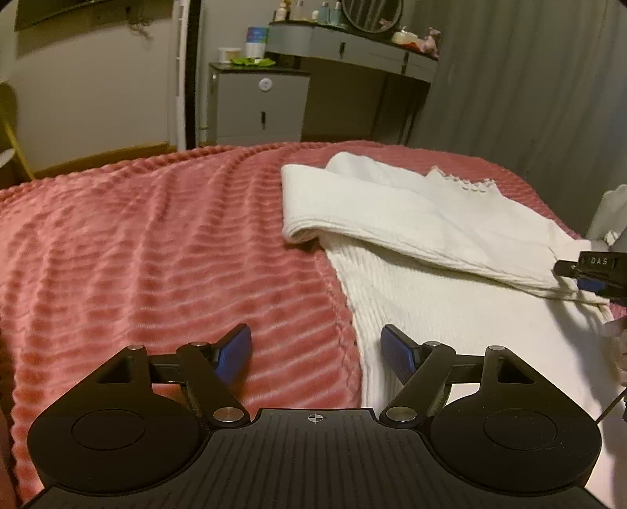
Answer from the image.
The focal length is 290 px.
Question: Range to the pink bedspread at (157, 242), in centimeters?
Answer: approx. 20 centimeters

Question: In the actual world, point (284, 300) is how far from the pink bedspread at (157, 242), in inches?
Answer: approx. 4 inches

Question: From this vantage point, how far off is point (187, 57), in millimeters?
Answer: approx. 960 millimeters

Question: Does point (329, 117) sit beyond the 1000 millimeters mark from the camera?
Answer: yes

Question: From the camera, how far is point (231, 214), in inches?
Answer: approx. 10 inches

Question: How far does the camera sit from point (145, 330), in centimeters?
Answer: approx. 15 centimeters

